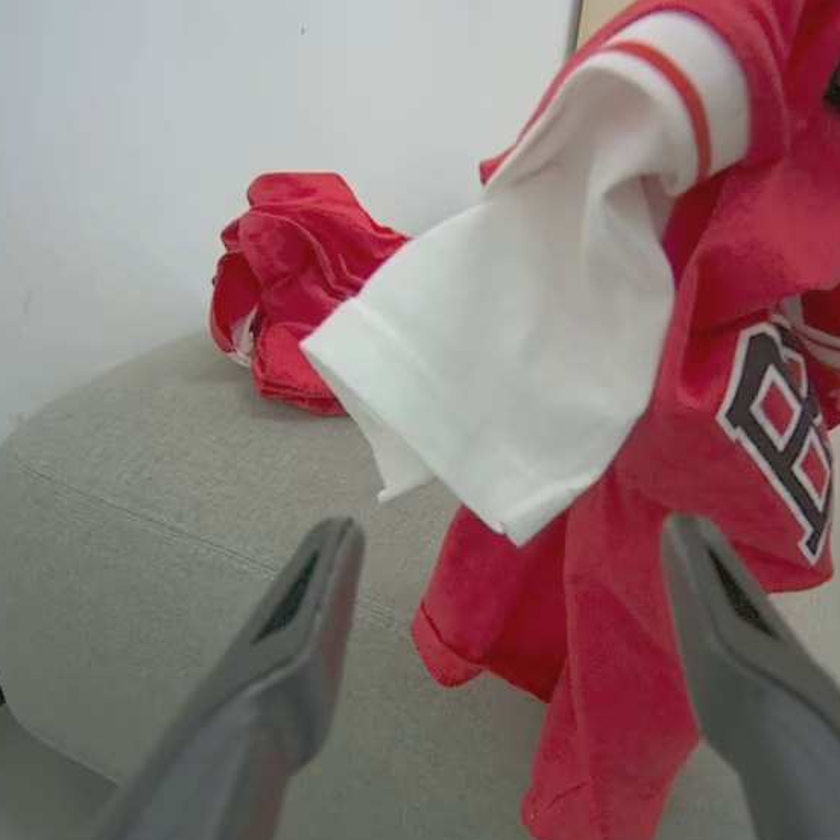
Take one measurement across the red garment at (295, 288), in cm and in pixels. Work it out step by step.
Real size ≈ 14.1 cm
Opposite edges: (258, 386), (338, 176)
Size in the image = √((338 − 258)² + (386 − 176)²) = 225 px
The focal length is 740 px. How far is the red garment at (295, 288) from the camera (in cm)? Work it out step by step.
Distance from the camera = focal length × real size / size in the image = 740 × 14.1 / 225 = 46.4 cm
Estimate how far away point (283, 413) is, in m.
0.482
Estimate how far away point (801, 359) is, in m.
0.193
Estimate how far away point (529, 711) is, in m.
0.361
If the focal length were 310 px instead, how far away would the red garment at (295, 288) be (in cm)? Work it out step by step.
Distance from the camera = focal length × real size / size in the image = 310 × 14.1 / 225 = 19.4 cm
